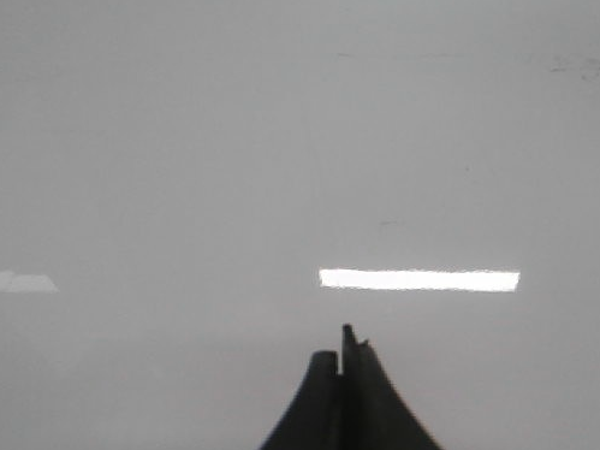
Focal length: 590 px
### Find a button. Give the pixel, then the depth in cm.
This image doesn't seem to have a button in it.

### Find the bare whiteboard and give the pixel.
[136, 172]

